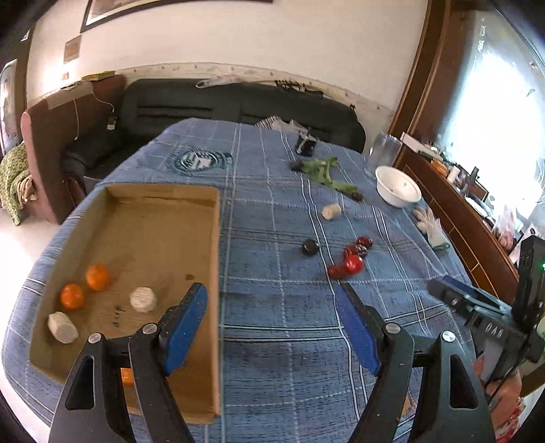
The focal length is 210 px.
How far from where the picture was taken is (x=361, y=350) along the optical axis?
0.234 ft

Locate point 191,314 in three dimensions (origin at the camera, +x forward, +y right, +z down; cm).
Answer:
(8.8, -3.8, 4.0)

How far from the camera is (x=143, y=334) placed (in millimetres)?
66

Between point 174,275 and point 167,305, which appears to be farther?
point 174,275

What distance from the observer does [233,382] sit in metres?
0.160

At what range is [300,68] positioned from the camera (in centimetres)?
119.3

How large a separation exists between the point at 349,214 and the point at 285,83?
1302mm

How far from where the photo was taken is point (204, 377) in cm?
15.2

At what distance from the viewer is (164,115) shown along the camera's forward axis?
1.164 meters

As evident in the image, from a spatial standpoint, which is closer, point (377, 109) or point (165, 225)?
point (165, 225)

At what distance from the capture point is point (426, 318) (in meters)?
0.251

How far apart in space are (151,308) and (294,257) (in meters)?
0.202

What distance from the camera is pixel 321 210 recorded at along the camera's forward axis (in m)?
0.395

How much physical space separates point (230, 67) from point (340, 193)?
56.06 inches

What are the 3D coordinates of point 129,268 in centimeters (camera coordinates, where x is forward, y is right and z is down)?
(21.2, -17.5, 4.7)

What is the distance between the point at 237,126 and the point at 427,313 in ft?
2.414

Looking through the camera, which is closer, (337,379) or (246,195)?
(337,379)

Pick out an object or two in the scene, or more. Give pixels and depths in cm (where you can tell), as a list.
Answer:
- white glove (431, 227): 42.5 cm
- wooden cabinet (460, 218)
- cardboard tray (201, 218): 30.6 cm
- white bowl (399, 187): 52.9 cm
- dark fruit (309, 247): 30.2 cm
- clear jar (383, 152)
